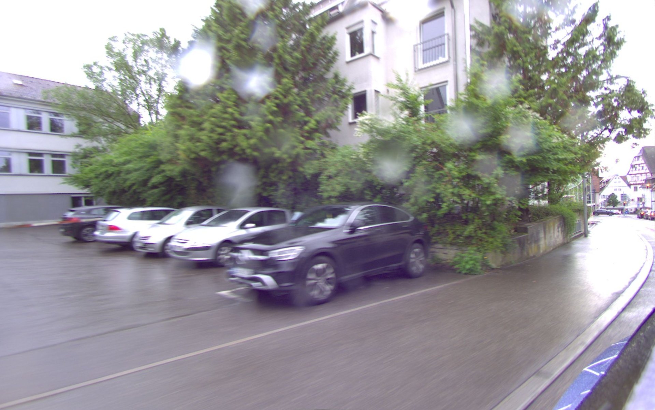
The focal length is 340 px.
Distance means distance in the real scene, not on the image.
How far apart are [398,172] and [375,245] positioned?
3.07 m

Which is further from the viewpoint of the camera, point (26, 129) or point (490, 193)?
point (26, 129)

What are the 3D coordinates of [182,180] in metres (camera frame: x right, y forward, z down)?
(-6.51, 15.67, -0.92)

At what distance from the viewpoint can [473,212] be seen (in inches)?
367

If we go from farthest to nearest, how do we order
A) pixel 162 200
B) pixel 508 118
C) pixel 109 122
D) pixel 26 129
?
pixel 26 129, pixel 109 122, pixel 162 200, pixel 508 118

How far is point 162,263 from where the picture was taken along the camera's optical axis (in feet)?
32.0

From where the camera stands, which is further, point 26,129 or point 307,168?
point 26,129

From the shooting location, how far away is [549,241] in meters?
10.9

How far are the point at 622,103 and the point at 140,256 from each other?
47.1 ft

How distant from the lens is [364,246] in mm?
5836

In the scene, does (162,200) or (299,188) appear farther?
(162,200)

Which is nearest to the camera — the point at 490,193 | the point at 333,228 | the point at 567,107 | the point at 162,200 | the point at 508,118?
the point at 333,228

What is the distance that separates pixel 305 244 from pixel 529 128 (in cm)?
570

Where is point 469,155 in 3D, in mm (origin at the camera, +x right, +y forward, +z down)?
(3424, 7923, -1023)

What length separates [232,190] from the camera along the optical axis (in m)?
13.5

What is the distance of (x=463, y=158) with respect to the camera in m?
8.40

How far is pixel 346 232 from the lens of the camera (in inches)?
223

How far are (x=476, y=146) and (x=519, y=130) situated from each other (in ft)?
4.22

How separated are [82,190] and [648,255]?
119 ft

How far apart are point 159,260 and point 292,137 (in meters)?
5.20

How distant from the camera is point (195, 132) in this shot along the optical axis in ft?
39.9

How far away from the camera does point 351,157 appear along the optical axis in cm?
959

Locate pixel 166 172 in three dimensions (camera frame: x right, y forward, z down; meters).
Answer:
(-7.35, 15.92, -1.28)
